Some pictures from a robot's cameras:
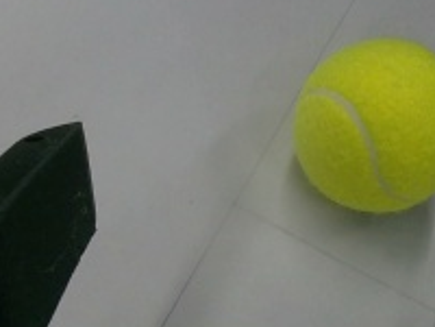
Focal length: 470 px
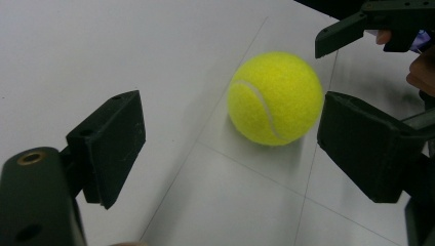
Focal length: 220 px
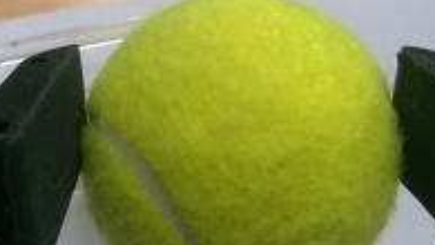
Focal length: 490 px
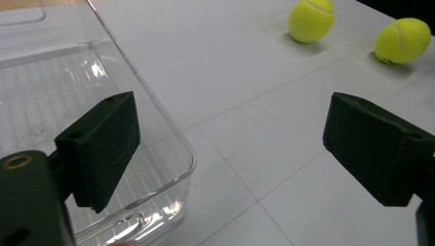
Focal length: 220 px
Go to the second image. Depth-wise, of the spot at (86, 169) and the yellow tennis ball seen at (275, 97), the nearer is the spot at (86, 169).
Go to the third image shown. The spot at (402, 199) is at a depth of 268 mm.
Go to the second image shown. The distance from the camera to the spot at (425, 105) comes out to 236 mm.
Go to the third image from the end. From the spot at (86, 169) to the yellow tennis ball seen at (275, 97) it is 102 mm.
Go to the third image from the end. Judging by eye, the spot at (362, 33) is 181 mm from the camera.
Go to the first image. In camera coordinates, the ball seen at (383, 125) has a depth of 153 mm.
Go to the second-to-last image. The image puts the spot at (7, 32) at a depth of 338 mm.
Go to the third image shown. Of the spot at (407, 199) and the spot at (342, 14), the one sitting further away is the spot at (342, 14).
